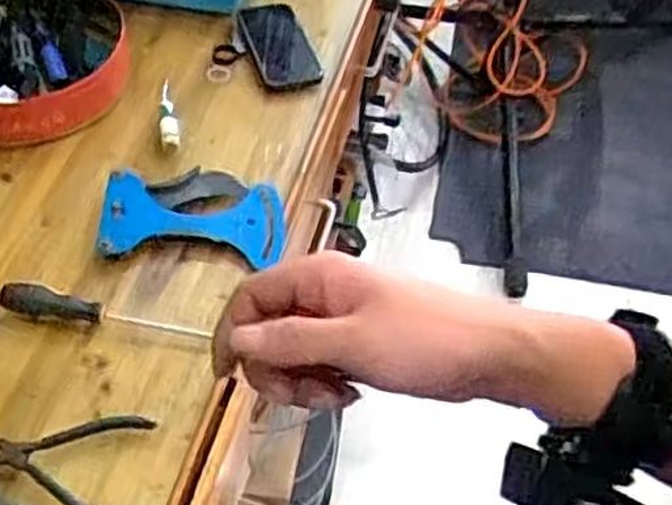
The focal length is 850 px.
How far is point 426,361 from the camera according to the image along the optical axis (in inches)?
15.56

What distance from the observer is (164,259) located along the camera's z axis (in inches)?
34.11

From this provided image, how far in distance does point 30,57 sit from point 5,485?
1.921ft

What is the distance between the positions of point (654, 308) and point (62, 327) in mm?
1674

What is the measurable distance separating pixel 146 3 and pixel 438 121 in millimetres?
1404

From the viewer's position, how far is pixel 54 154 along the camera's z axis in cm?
97.3

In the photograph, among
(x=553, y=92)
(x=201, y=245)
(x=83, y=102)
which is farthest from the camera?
(x=553, y=92)

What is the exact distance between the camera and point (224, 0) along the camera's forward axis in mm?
1168

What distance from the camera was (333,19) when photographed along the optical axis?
1276 mm

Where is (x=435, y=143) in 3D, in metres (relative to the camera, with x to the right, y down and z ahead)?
(0.271, -0.302, 2.421)

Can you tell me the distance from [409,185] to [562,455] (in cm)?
165.6

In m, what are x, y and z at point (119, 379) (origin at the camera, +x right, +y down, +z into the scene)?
(-0.200, 0.118, 0.774)

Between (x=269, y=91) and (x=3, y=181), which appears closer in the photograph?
(x=3, y=181)

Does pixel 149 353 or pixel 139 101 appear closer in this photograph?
pixel 149 353

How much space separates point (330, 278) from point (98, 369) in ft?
1.456

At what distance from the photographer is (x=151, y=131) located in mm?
1021

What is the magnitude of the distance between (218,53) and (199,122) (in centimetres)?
12.3

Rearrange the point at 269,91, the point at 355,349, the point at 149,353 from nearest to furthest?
the point at 355,349
the point at 149,353
the point at 269,91

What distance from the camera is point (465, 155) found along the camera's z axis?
2.284 metres

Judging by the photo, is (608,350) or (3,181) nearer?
(608,350)

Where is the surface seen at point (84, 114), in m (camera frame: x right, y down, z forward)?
(-0.298, -0.163, 0.979)

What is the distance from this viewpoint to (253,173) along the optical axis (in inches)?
41.67

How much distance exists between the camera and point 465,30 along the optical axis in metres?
2.480
